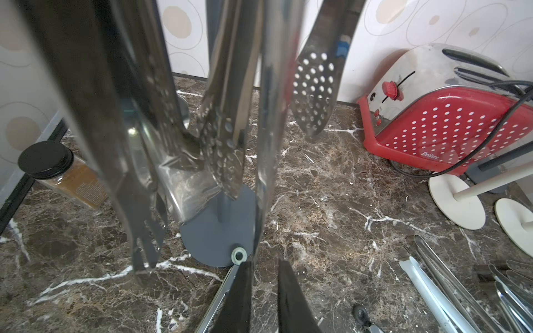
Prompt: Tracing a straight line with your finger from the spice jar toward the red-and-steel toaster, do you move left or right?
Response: Right

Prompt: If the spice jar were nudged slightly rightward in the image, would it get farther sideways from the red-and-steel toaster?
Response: No

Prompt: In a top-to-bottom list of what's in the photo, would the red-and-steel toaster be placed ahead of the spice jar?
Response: Yes

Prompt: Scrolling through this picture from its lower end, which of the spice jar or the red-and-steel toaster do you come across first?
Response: The spice jar

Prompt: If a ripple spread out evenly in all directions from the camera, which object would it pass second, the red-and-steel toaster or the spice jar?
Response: The red-and-steel toaster

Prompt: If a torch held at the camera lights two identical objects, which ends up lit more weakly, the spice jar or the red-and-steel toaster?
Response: The red-and-steel toaster

